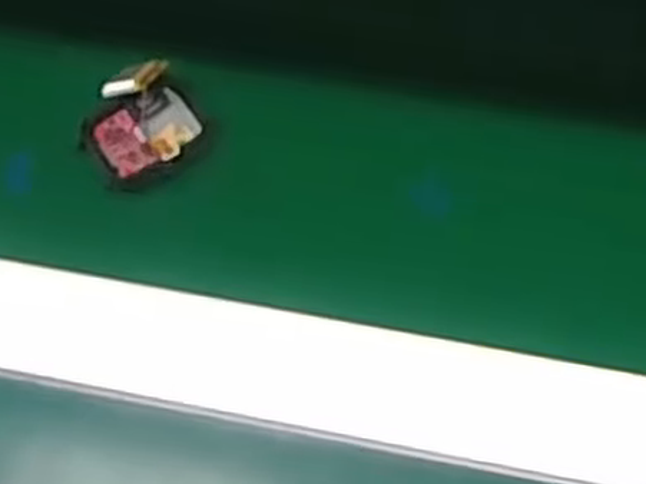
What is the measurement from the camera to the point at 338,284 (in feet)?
1.34

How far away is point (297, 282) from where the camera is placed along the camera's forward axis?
0.40 metres

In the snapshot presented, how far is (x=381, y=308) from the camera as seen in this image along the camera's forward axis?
41.3 cm

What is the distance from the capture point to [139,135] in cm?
40.8

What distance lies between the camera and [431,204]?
1.360ft

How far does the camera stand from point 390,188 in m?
0.42

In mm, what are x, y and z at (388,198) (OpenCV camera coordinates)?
(27, -17, 415)

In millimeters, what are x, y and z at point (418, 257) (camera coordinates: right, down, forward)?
(39, 6, 416)

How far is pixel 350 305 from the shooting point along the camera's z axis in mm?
411

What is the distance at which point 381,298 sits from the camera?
1.355ft

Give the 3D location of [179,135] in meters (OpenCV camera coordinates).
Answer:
(-0.054, -0.040, 0.407)

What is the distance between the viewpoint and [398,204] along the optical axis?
1.362 feet
